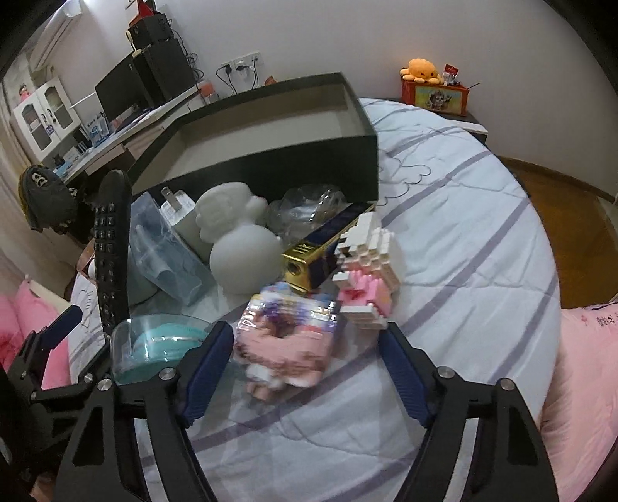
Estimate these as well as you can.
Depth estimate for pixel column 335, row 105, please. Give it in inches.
11.6 in
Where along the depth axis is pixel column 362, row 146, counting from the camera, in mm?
136 mm
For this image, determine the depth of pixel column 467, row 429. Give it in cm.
7.6 cm
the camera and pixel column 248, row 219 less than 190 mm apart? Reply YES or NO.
YES
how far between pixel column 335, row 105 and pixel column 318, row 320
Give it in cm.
32.3 cm
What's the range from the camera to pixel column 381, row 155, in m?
0.208 m
